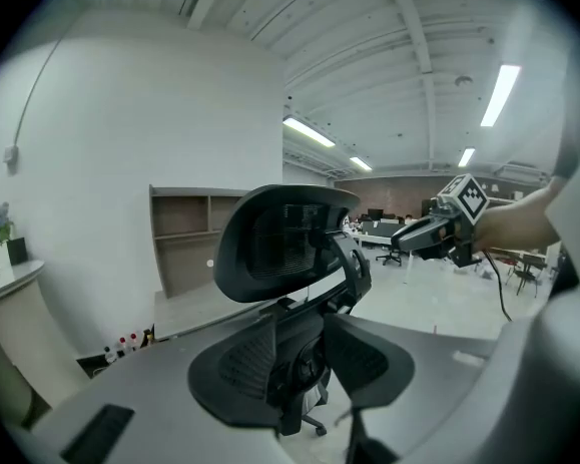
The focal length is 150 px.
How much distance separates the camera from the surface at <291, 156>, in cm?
That's 465.3 centimeters.
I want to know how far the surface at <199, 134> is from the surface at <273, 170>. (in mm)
That's roughly 662 millimeters.
